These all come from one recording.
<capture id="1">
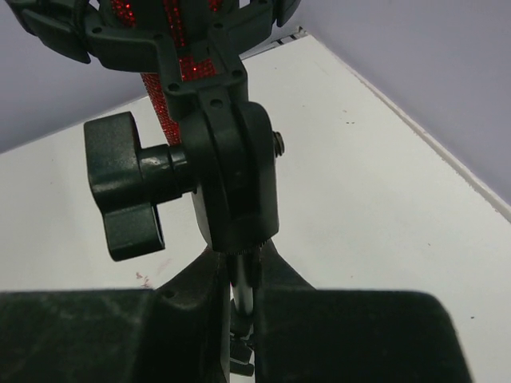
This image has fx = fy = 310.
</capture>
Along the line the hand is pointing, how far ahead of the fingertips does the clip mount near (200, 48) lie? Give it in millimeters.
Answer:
55 mm
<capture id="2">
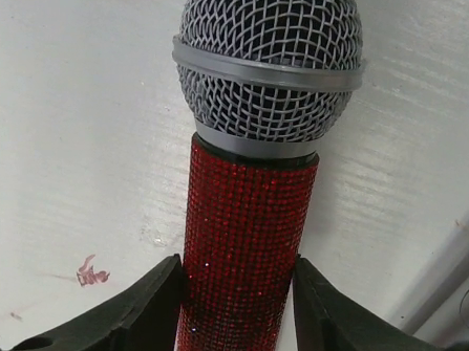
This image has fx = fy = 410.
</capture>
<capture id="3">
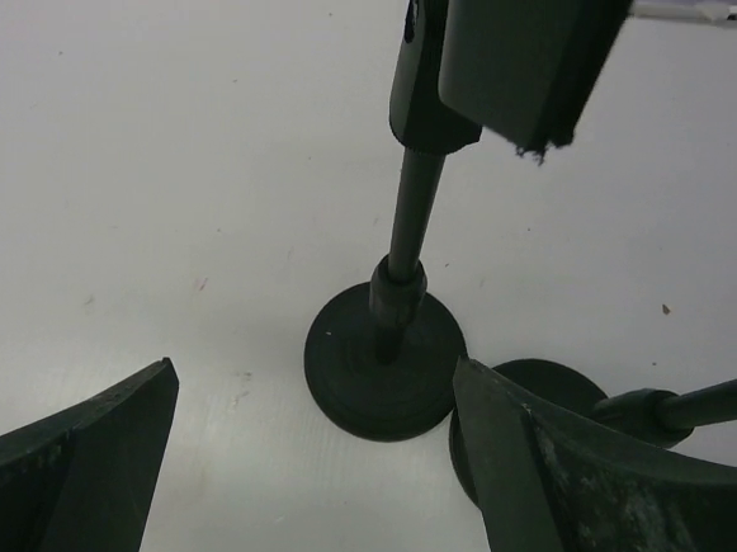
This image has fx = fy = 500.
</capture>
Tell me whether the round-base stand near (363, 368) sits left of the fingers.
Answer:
no
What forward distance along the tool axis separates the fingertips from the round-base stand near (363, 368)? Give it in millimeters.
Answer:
99 mm
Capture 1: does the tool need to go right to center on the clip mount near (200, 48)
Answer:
no
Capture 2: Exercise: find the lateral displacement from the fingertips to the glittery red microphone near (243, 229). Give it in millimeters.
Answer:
3 mm right
